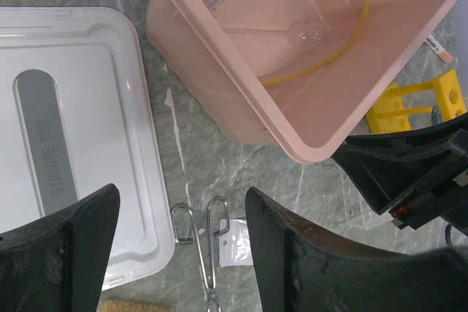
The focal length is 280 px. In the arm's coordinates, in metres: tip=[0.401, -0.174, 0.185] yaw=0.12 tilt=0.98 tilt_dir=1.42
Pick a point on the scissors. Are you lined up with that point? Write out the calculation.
Scissors: pixel (210, 281)
Where the gripper would land, going straight down: (131, 179)
Error right in the image: about 0.103 m
Error up in the image: about -0.128 m
Image right, in the arm's axes = (cos(yaw), sin(yaw)) = (cos(0.12), sin(0.12)) = (0.993, 0.120)
Image up, in the arm's axes = (-sin(yaw), cos(yaw)) = (-0.120, 0.993)
Move = error right * image right + error up * image up = 0.103 * (0.993, 0.120) + (-0.128) * (-0.120, 0.993) = (0.118, -0.115) m
New position = tip + move = (0.401, -0.174) + (0.118, -0.115) = (0.519, -0.289) m
Length of the move = sqrt(0.118^2 + (-0.115)^2) = 0.165 m
Lined up (within 0.02 m)? 0.165 >= 0.02, so no
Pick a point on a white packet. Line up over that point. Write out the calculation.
White packet: pixel (234, 248)
Where the gripper would land, going straight down: (131, 179)
Error right in the image: about 0.136 m
Error up in the image: about -0.090 m
Image right, in the arm's axes = (cos(yaw), sin(yaw)) = (cos(0.12), sin(0.12)) = (0.993, 0.120)
Image up, in the arm's axes = (-sin(yaw), cos(yaw)) = (-0.120, 0.993)
Move = error right * image right + error up * image up = 0.136 * (0.993, 0.120) + (-0.090) * (-0.120, 0.993) = (0.146, -0.073) m
New position = tip + move = (0.401, -0.174) + (0.146, -0.073) = (0.547, -0.247) m
Length of the move = sqrt(0.146^2 + (-0.073)^2) = 0.163 m
Lined up before the move (within 0.02 m)? 0.163 >= 0.02, so no
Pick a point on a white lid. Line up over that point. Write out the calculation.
White lid: pixel (41, 136)
Where the gripper would land, going straight down: (131, 179)
Error right in the image: about -0.087 m
Error up in the image: about 0.042 m
Image right, in the arm's axes = (cos(yaw), sin(yaw)) = (cos(0.12), sin(0.12)) = (0.993, 0.120)
Image up, in the arm's axes = (-sin(yaw), cos(yaw)) = (-0.120, 0.993)
Move = error right * image right + error up * image up = -0.087 * (0.993, 0.120) + 0.042 * (-0.120, 0.993) = (-0.091, 0.031) m
New position = tip + move = (0.401, -0.174) + (-0.091, 0.031) = (0.310, -0.143) m
Length of the move = sqrt((-0.091)^2 + 0.031^2) = 0.096 m
Lined up before the move (within 0.02 m)? 0.096 >= 0.02, so no
